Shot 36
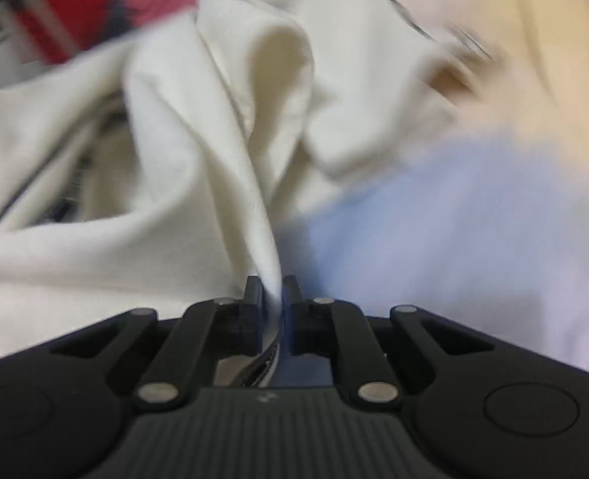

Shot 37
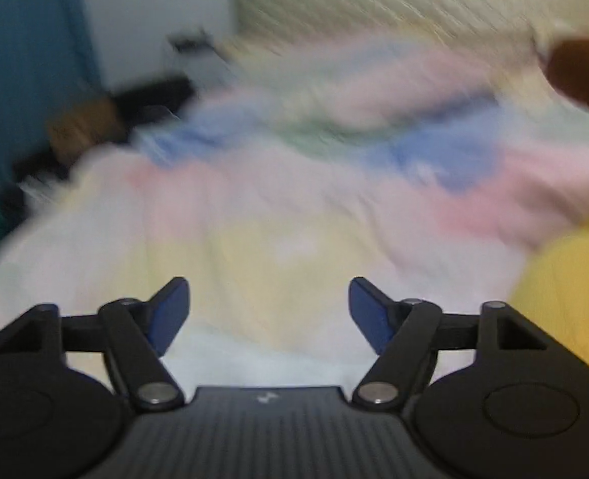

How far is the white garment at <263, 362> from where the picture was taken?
about 0.30m
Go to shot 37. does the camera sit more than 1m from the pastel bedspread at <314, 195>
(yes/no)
no
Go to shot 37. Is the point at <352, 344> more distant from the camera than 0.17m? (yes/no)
yes
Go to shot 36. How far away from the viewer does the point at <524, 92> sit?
about 0.21m
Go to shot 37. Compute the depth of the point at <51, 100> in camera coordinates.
about 1.32m
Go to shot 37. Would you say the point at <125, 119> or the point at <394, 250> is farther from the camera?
the point at <125, 119>
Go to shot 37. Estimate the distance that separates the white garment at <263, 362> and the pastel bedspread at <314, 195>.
about 0.26m
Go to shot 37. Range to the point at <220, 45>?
about 1.34m
